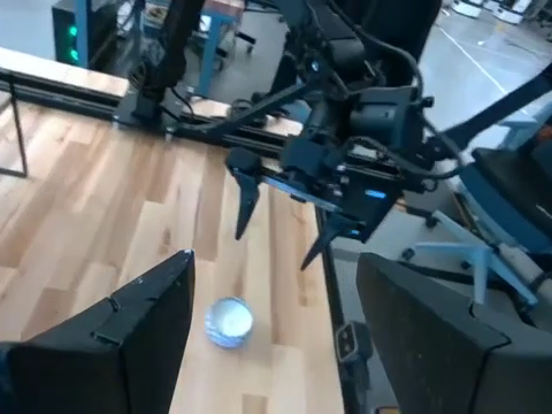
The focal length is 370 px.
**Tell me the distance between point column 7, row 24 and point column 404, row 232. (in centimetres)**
About 306.7 centimetres.

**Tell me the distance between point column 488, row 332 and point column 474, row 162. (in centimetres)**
About 215.3 centimetres.

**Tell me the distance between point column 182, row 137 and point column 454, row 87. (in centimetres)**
About 369.1 centimetres.

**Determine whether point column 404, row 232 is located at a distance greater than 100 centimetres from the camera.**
Yes.

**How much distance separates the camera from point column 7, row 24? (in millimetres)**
About 2485 millimetres.

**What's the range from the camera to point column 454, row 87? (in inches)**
About 148.5 inches.

